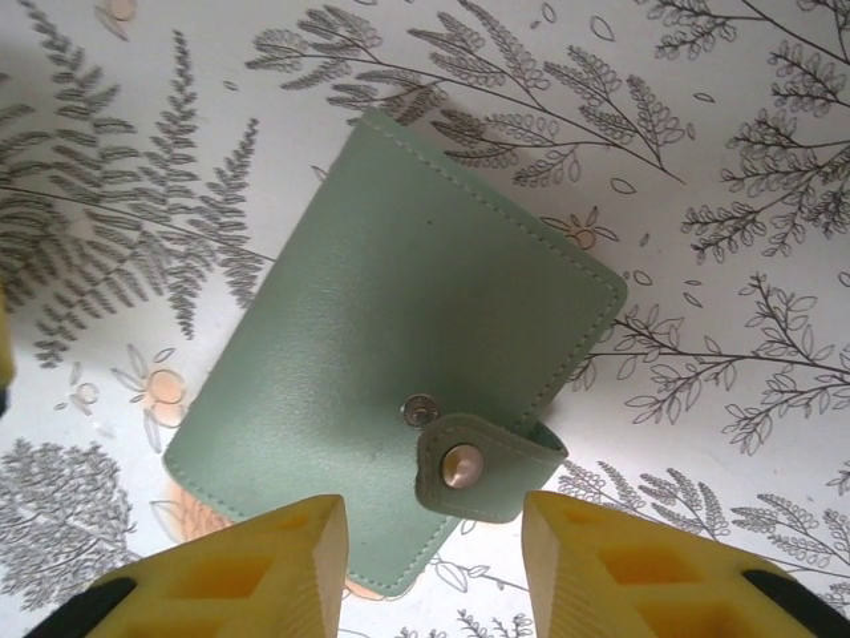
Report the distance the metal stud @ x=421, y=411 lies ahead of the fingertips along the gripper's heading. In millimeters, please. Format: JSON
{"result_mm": 34}
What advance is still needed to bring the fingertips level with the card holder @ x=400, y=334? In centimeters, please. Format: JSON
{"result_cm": 3.9}
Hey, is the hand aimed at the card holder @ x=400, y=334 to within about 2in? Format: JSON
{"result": true}
